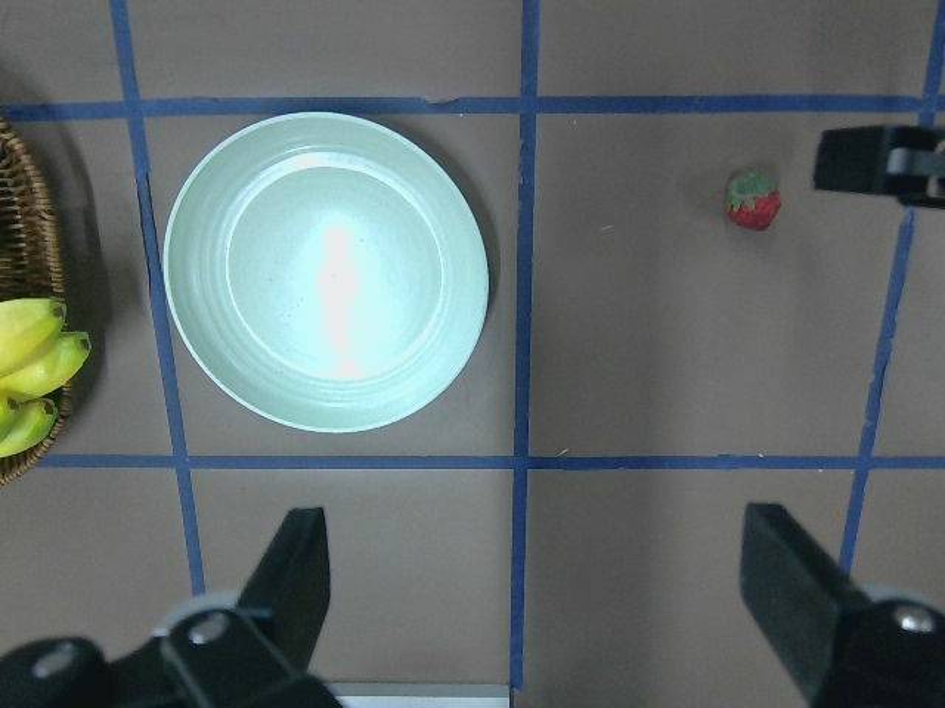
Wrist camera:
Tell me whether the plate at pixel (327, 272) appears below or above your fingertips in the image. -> Above.
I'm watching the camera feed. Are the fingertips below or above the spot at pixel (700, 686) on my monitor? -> Above.
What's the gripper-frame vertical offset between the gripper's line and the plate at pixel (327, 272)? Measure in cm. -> 3.0 centimeters up.
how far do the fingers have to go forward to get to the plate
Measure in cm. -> 28.9 centimeters.
